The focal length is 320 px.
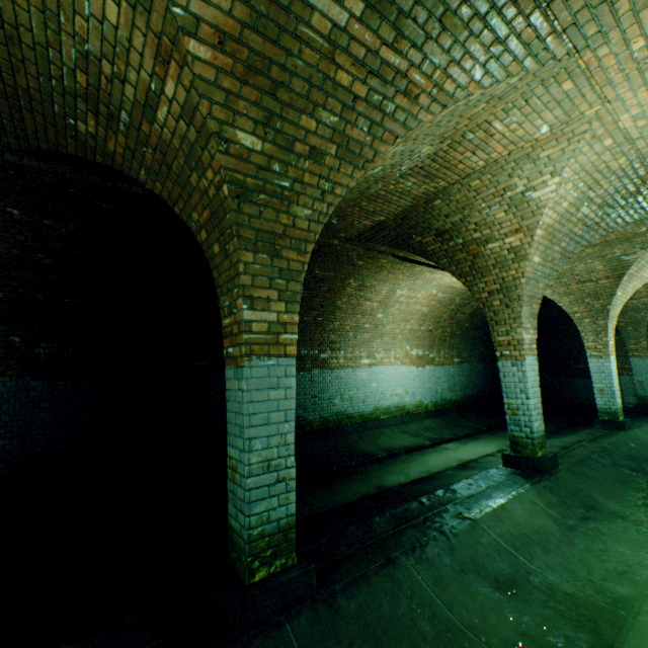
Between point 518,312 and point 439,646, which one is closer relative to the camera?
point 439,646

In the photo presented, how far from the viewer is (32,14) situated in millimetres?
2240

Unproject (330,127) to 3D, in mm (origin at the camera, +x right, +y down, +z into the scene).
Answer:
(53, -1591, 2617)

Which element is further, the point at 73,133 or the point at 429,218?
the point at 429,218

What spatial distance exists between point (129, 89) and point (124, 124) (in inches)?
16.1

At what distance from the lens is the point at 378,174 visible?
13.9 feet

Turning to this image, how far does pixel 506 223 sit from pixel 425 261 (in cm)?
301

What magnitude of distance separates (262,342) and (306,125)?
68.7 inches

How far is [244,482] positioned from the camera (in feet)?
8.16

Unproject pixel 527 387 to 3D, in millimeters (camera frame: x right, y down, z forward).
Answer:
(3422, 1067, 5461)

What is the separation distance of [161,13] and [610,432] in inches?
432

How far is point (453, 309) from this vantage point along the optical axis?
1202 centimetres

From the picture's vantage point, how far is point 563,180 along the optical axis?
430 centimetres

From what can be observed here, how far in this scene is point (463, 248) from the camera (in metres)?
5.73

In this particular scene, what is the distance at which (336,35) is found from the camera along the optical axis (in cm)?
223

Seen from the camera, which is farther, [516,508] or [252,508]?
[516,508]

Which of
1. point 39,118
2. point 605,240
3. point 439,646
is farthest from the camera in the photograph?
point 605,240

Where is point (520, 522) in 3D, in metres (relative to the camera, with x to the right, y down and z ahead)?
(2.36, 2.38, 3.88)

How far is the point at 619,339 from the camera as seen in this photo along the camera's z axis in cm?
1187

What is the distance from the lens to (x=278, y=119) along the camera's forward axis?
2412 millimetres

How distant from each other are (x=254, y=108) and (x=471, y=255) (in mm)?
4638

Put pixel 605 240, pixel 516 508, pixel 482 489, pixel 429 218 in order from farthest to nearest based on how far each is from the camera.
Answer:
pixel 605 240 > pixel 429 218 > pixel 482 489 > pixel 516 508

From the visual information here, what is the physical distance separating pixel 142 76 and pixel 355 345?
829 cm
